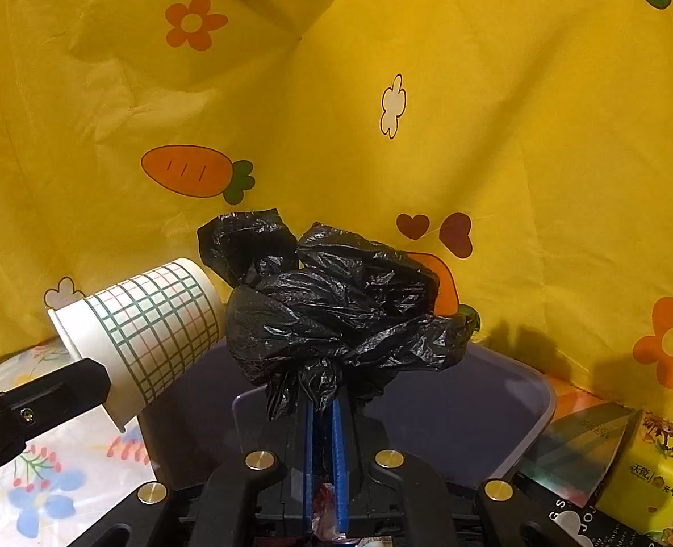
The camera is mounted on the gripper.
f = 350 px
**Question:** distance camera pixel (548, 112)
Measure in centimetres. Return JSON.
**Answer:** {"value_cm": 22.7}

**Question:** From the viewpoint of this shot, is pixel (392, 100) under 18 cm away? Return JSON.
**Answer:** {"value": false}

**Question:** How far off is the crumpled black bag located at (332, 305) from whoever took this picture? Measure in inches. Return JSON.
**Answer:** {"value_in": 4.5}

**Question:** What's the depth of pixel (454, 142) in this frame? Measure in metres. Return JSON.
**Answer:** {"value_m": 0.301}

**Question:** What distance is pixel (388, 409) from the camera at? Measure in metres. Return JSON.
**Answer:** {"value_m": 0.334}

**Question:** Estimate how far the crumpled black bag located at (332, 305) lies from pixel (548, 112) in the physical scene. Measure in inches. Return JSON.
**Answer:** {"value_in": 10.0}

